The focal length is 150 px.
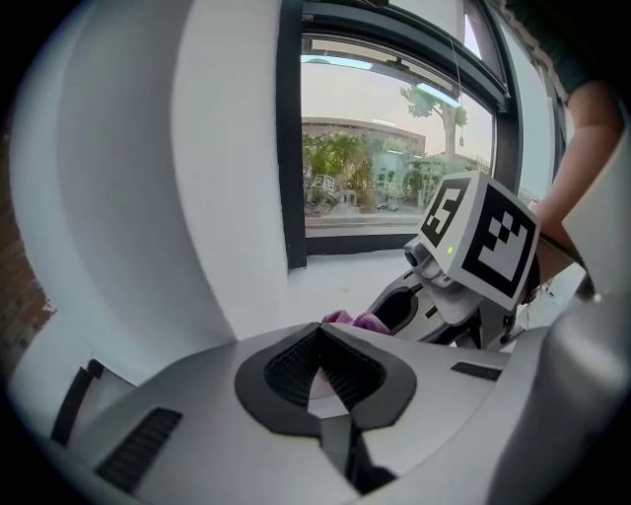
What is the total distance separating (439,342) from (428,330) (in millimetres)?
26

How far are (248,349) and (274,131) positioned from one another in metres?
0.266

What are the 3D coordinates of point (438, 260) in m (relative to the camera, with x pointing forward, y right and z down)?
(0.074, 0.072, 0.006)

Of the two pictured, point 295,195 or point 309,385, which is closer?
point 309,385

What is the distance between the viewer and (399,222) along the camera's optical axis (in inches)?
18.16

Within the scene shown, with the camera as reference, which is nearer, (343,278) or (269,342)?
(269,342)

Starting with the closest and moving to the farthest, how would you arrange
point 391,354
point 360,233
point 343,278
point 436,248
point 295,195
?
point 391,354
point 436,248
point 295,195
point 343,278
point 360,233

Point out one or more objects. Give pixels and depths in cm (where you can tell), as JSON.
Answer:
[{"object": "cloth", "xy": [353, 322]}, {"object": "dark upright frame post", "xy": [290, 139], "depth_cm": 21.1}]

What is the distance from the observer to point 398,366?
0.158 ft

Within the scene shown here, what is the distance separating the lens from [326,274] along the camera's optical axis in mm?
311

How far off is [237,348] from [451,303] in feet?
0.419

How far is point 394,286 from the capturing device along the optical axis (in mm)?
154

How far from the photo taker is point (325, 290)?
0.271 metres

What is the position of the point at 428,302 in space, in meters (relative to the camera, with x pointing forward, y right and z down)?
(0.095, 0.086, 0.039)

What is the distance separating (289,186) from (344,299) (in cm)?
22.0

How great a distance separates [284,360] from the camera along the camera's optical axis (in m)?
0.062

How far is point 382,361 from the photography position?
5.3cm

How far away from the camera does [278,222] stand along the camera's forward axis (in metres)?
0.233
